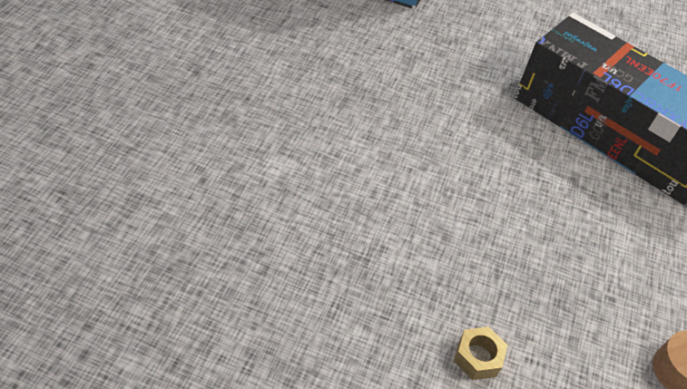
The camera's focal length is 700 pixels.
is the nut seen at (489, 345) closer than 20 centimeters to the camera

Nope.

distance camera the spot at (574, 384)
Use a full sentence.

Seen from the camera, the spot at (574, 384) lies at a depth of 50.6 centimeters.

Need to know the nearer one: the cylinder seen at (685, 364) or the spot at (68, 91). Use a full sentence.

Measured from the camera, the closer of the cylinder seen at (685, 364) and the spot at (68, 91) is the cylinder seen at (685, 364).

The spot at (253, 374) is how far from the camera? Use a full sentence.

The distance from the camera to the spot at (253, 374) is 48.8 centimeters.

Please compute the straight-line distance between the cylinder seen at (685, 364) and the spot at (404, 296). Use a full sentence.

The 3D distance between the cylinder seen at (685, 364) and the spot at (404, 296) comes to 20.4 centimeters.

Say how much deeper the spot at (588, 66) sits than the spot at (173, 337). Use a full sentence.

Along the depth axis, the spot at (588, 66) lies beyond the spot at (173, 337) by 12.0 centimeters.

